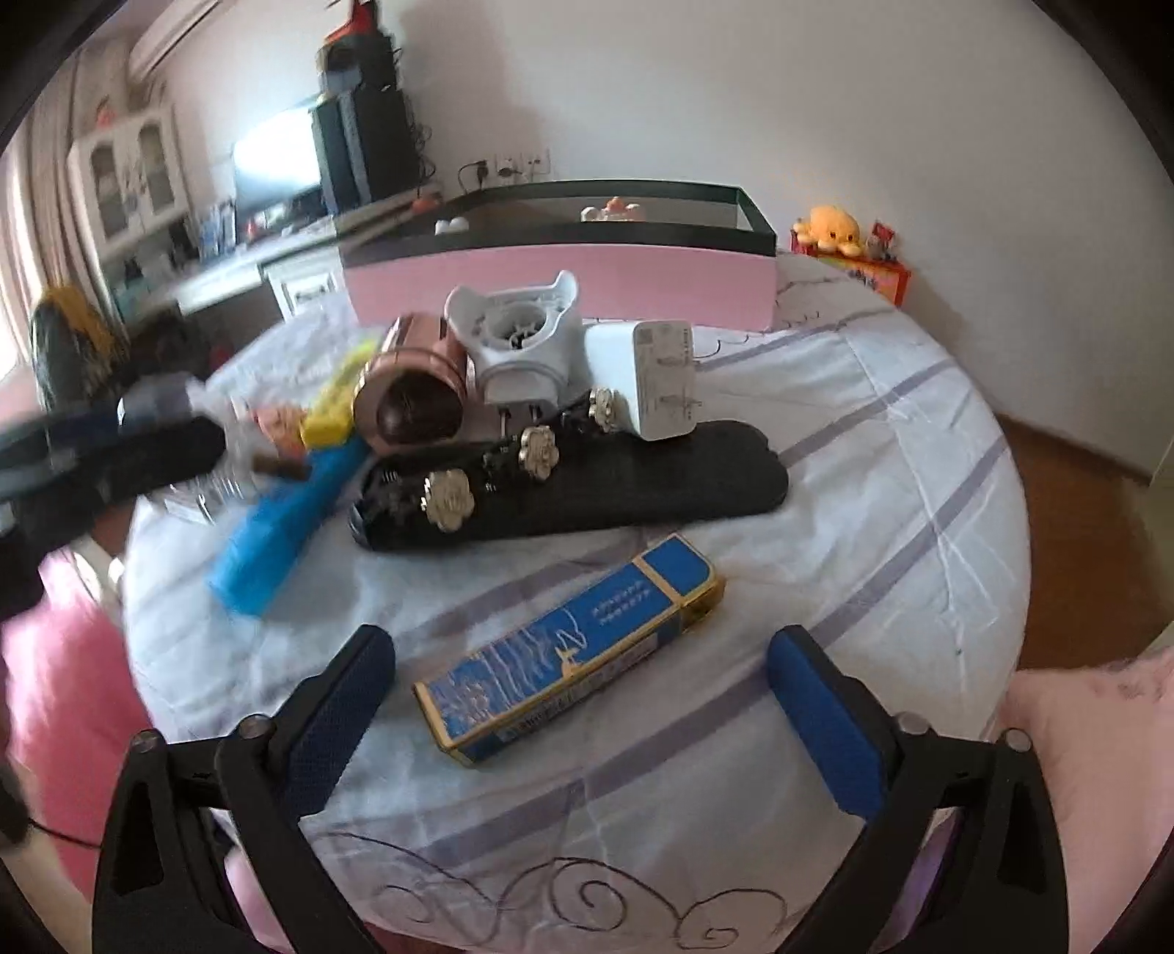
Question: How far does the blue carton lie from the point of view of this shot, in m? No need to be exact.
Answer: 0.10 meters.

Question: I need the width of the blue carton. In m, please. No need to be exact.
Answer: 0.02 meters.

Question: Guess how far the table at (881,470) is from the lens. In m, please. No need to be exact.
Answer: 0.15 meters.

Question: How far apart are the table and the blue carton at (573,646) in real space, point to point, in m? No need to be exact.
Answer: 0.13 meters.

